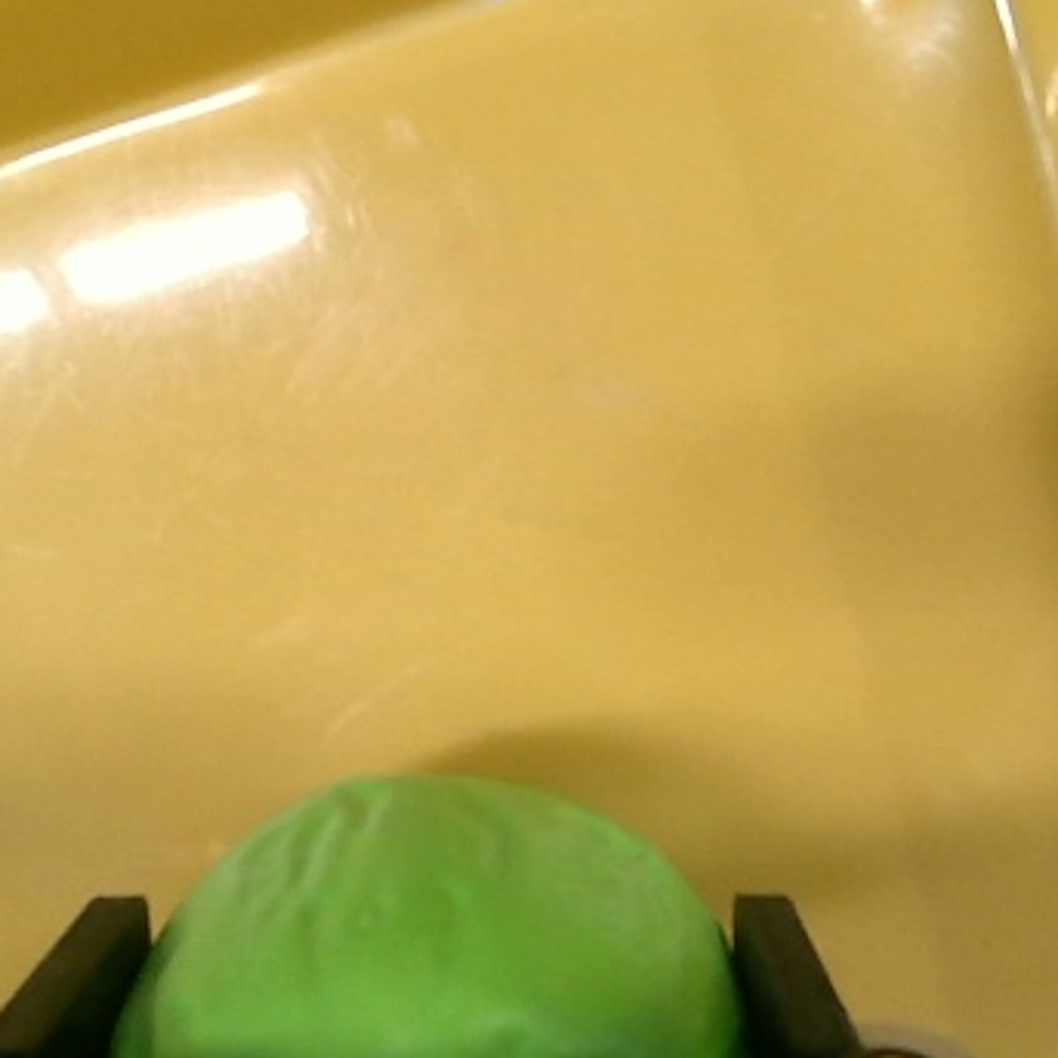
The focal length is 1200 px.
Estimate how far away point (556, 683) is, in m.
0.176
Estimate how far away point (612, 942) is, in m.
0.119
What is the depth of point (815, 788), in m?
0.174
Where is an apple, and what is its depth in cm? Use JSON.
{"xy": [427, 1022], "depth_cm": 10.8}
